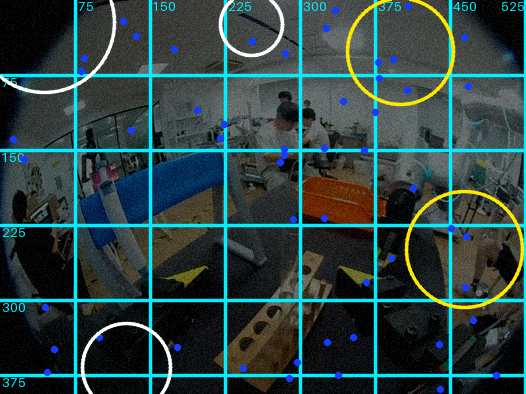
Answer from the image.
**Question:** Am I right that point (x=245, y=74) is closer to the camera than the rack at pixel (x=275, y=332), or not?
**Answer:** no

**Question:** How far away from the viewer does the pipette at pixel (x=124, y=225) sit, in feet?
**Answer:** 0.5 feet

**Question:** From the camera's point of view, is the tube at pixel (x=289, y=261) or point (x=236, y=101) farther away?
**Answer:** point (x=236, y=101)

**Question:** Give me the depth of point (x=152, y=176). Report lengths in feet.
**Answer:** 0.7 feet

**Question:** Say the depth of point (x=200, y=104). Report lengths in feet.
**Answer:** 13.8 feet

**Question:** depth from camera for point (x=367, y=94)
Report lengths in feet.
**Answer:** 11.8 feet

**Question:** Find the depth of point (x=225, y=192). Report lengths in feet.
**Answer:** 9.2 feet

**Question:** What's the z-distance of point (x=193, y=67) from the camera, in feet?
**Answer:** 8.9 feet

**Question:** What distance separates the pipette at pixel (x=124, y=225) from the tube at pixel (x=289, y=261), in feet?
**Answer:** 0.7 feet

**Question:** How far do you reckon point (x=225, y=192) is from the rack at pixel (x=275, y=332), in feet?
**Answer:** 9.0 feet

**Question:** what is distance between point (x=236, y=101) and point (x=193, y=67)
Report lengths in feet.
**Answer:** 8.5 feet

